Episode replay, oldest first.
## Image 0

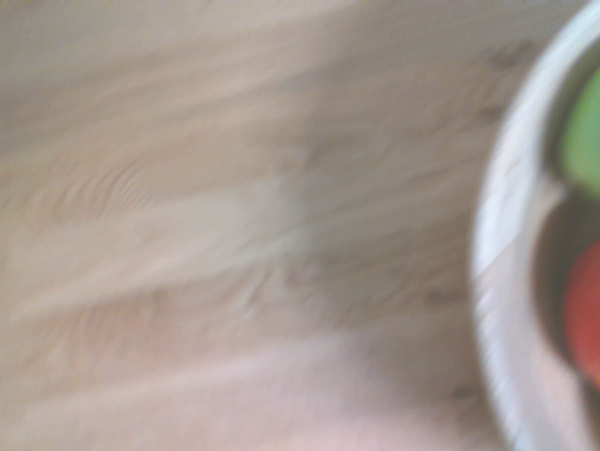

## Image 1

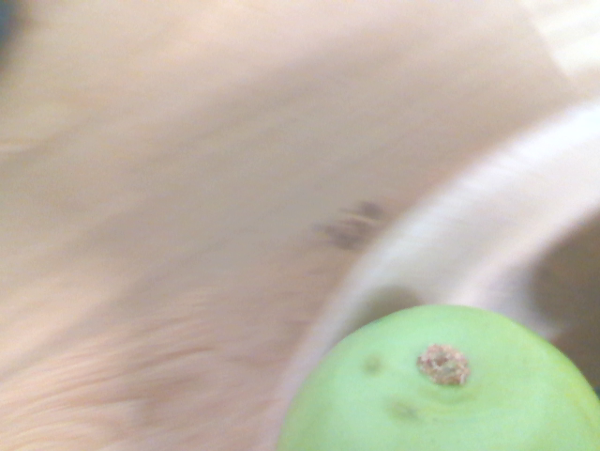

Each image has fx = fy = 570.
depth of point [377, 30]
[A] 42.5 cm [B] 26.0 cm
B

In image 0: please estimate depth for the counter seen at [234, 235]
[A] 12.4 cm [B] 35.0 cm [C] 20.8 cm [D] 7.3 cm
B

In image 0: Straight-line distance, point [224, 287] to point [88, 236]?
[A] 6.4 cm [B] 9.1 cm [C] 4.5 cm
B

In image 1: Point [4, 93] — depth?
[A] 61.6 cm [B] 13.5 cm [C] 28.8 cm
C

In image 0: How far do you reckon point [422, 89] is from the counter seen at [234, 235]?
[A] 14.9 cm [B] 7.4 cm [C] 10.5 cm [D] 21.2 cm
A

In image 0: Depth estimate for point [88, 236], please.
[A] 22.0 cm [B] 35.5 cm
B

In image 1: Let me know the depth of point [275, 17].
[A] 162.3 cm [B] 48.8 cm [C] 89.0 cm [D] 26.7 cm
D

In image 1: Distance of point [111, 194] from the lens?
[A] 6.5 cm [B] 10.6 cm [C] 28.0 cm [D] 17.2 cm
C

